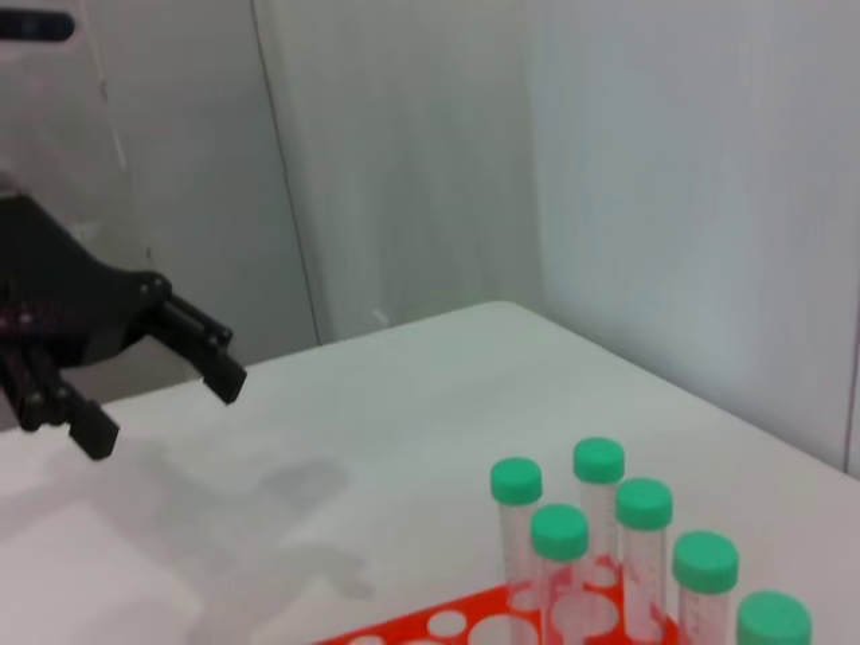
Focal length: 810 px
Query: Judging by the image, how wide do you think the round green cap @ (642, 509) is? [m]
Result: ~0.025 meters
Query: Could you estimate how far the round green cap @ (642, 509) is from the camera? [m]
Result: ~0.373 meters
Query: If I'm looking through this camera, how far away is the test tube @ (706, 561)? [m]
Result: ~0.327 meters
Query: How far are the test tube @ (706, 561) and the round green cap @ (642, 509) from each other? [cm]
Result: ~4.9 centimeters
